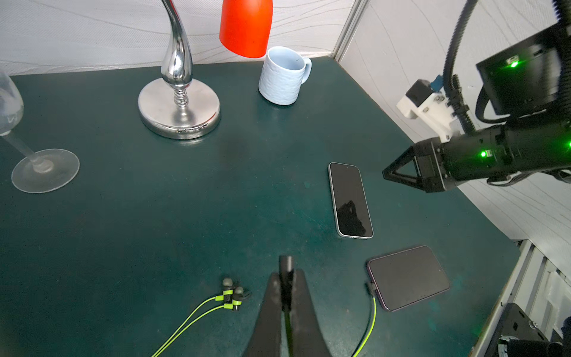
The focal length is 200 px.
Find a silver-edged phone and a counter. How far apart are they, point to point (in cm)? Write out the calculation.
Silver-edged phone: at (350, 201), depth ≈ 39.3 cm
Counter: at (185, 216), depth ≈ 30.0 cm
Offset in the image plane ≈ 27.9 cm
Depth offset = 39.3 - 30.0 = 9.3 cm
Total distance = sqrt(offset in the image plane^2 + depth offset^2) = sqrt(27.9^2 + 9.3^2) = 29.4 cm
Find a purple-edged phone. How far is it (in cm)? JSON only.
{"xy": [408, 278], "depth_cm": 34.1}
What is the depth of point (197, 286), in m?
0.26
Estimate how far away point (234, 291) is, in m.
0.26
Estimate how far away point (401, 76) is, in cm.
60.9
